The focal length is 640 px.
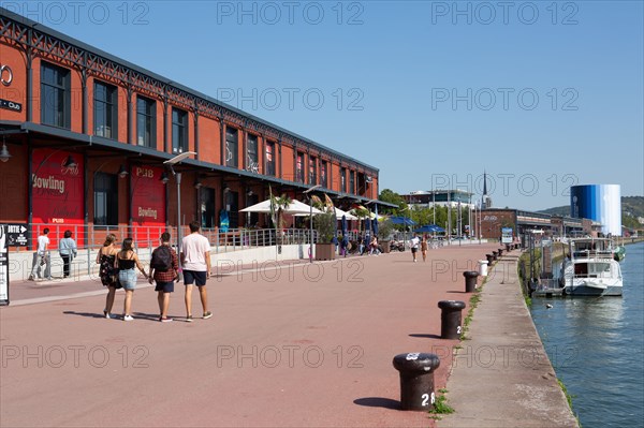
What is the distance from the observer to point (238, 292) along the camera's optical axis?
17781mm

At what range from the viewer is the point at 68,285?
19188mm

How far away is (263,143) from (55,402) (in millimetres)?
38062

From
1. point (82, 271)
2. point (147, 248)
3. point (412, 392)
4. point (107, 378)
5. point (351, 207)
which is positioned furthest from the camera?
point (351, 207)

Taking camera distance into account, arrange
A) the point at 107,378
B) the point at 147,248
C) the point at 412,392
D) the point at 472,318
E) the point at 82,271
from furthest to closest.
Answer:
the point at 147,248
the point at 82,271
the point at 472,318
the point at 107,378
the point at 412,392

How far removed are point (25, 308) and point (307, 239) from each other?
2760cm

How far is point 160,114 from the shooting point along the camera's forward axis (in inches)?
1241

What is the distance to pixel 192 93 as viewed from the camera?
34344 mm

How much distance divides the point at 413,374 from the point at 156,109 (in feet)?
90.5

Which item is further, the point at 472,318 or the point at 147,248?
the point at 147,248

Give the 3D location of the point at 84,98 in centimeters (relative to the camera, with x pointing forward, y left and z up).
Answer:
(2562, 954, 465)

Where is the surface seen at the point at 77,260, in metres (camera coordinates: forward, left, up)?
(22.30, 8.52, -1.61)

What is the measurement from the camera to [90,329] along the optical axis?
10906 mm

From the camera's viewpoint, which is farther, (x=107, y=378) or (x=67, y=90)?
(x=67, y=90)

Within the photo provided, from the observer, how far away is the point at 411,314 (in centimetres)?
1294

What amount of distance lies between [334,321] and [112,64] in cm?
1977

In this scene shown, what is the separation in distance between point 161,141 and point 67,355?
24.2 metres

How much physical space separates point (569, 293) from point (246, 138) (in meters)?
22.1

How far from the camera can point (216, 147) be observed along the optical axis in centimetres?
3741

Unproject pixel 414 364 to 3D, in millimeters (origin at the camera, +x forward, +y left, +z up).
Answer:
(5773, -839, -1358)

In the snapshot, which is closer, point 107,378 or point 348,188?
point 107,378

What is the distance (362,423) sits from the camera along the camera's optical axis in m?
5.60

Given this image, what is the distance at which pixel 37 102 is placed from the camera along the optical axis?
23.3 m
